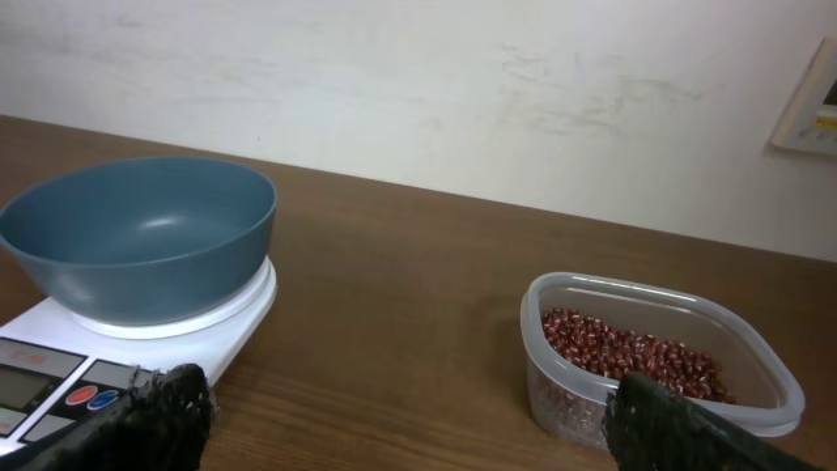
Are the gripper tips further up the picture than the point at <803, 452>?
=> yep
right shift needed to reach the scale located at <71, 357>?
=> nope
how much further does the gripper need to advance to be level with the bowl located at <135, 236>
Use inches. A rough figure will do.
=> 10 inches
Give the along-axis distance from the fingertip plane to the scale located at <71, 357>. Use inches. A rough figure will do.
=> 6 inches
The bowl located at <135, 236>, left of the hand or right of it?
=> left
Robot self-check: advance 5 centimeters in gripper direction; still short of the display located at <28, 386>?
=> yep
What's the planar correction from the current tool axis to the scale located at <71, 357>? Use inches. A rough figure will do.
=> left: 9 inches, down: 5 inches
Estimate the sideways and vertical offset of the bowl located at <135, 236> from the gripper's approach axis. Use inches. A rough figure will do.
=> left: 9 inches, down: 3 inches
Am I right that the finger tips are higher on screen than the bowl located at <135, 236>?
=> nope
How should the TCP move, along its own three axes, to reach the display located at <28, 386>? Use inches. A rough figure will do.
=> left: 9 inches, down: 5 inches, forward: 5 inches
